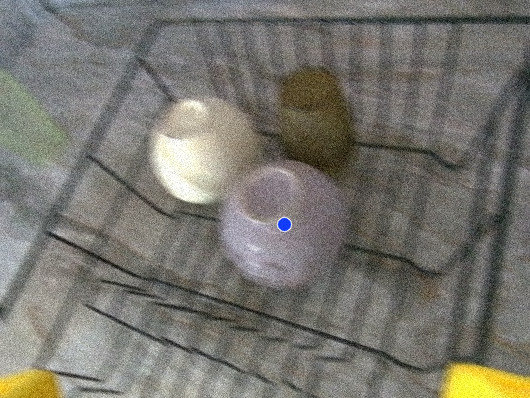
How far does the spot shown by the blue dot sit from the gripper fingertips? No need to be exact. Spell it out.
Twenty-one centimetres.
